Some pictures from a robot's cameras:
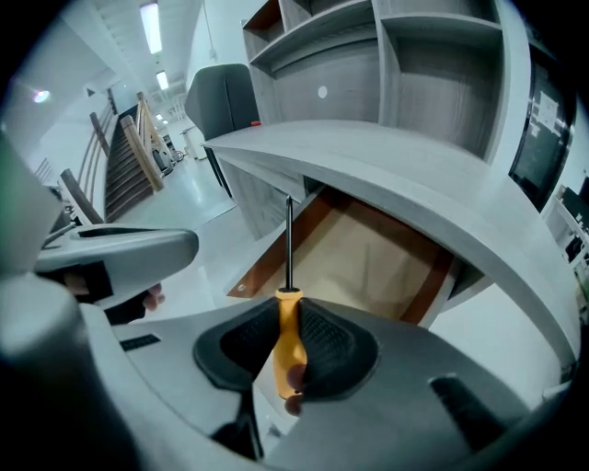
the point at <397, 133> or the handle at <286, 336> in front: the handle at <286, 336>
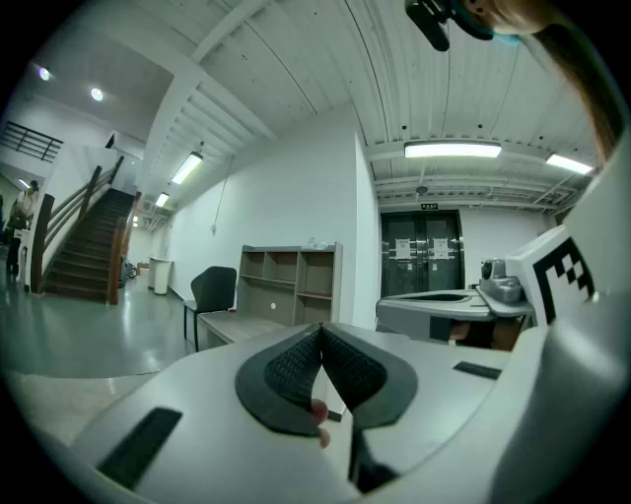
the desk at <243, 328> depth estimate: 84.9 cm
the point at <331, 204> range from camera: 105.6 cm
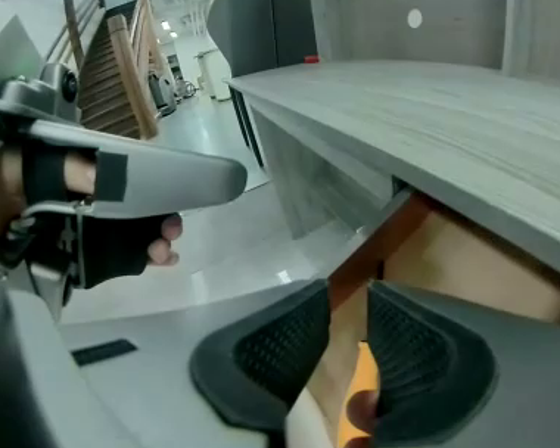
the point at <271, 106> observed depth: 24.5 cm
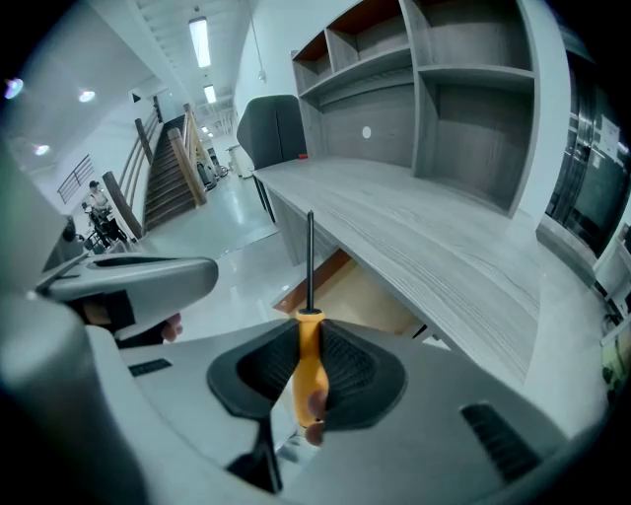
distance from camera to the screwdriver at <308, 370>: 9.6 cm
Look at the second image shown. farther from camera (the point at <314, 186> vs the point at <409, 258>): the point at <409, 258>
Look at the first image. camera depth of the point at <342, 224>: 20.6 cm
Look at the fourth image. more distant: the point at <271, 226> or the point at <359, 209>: the point at <271, 226>
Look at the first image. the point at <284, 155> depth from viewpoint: 10.4 cm
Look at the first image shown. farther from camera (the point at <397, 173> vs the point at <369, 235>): the point at <369, 235>
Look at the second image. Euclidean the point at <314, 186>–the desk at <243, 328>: 117.2 cm
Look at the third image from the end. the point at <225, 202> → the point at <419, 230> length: 379.7 cm
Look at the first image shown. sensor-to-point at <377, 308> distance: 13.7 cm
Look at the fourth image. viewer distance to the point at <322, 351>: 9.7 cm
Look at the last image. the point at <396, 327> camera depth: 20.2 cm
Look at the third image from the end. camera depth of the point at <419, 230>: 301.8 cm
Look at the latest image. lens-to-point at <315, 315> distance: 10.7 cm
